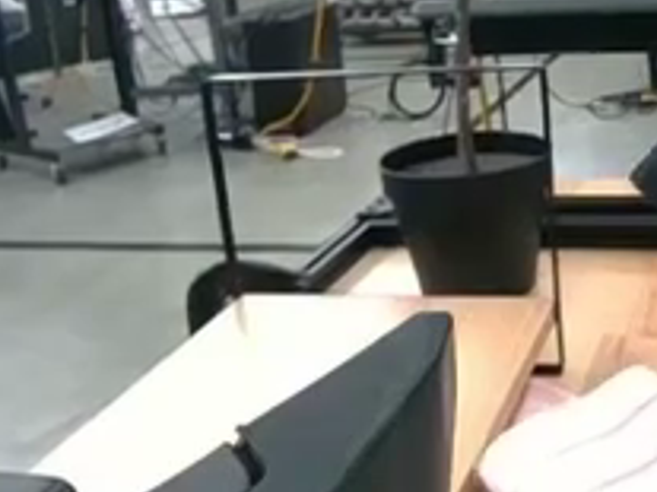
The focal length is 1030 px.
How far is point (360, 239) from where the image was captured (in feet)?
2.749

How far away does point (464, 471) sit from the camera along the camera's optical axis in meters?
0.429

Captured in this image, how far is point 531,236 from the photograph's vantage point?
2.266 feet

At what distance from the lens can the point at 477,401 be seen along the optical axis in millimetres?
480

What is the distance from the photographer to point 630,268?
0.731 m

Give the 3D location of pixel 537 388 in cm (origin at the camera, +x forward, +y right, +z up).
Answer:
(54.7, 11.3, -7.7)

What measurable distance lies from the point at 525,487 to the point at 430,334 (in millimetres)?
331

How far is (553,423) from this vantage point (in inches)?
17.06

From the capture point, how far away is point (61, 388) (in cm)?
254.0

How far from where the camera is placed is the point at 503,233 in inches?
26.66

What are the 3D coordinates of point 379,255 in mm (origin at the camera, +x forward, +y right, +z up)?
(828, 43, -7)

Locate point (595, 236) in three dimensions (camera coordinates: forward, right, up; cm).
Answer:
(78.9, 20.9, 0.7)

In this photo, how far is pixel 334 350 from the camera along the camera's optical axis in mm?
557
